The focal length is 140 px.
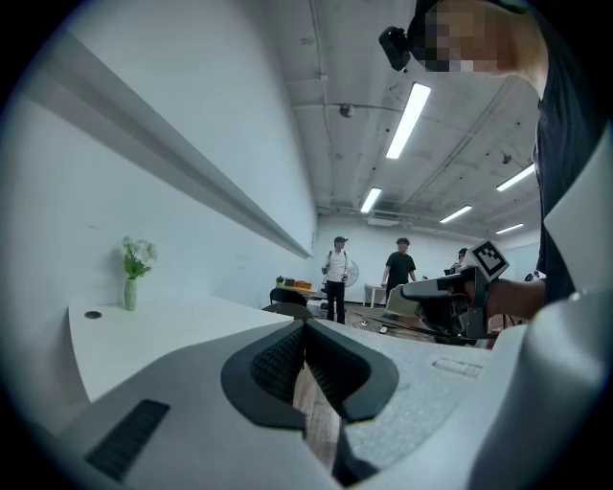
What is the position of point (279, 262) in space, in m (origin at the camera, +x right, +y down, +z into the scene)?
(-0.415, 0.261, 2.189)

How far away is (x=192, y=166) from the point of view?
0.615 m

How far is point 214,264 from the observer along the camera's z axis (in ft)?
2.964

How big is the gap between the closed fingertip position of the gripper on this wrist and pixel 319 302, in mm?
3683

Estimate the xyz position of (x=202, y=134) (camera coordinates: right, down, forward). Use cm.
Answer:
(-48.9, -52.7, 49.4)

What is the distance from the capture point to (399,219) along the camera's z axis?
4.429m

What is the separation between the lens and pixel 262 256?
1640mm

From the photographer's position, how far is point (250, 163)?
3.049 feet

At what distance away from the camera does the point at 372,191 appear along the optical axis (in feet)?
9.871

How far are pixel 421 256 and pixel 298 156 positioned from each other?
215.70 inches

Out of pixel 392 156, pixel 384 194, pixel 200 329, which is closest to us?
pixel 200 329

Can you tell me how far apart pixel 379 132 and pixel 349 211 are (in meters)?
2.943

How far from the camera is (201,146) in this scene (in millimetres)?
512

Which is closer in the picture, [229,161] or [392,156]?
[229,161]

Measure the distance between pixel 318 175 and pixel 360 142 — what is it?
1224 mm

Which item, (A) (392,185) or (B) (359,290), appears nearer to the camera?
(A) (392,185)

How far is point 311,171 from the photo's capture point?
3117 mm

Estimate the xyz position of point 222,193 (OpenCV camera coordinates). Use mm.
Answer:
(-592, -370, 913)

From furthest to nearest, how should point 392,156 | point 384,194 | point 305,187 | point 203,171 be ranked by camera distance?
1. point 384,194
2. point 305,187
3. point 392,156
4. point 203,171

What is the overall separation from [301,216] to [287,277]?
1163mm

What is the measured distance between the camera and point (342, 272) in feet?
9.400

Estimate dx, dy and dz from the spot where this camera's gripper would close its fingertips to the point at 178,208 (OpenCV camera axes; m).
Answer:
(-0.672, -0.250, 0.488)

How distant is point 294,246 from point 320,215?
2.830 meters

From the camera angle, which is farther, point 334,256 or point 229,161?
point 334,256

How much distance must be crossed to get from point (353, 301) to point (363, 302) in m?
0.338

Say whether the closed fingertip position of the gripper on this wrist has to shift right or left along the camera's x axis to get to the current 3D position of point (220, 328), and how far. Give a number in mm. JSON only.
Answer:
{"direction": "left", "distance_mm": 345}

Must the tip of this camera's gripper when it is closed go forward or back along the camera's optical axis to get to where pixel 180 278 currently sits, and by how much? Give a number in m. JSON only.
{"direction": "forward", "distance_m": 0.531}
